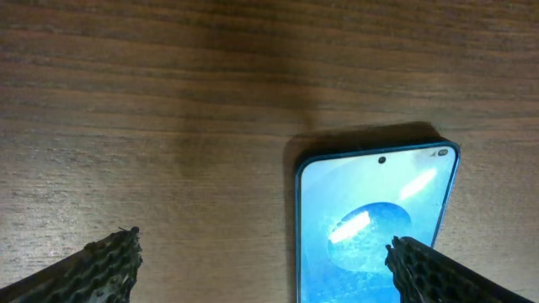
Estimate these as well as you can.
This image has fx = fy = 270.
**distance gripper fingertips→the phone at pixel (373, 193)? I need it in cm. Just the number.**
5.7

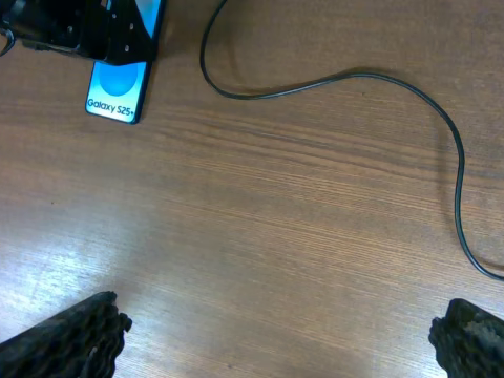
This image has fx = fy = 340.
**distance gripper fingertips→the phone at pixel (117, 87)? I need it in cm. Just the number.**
39.0

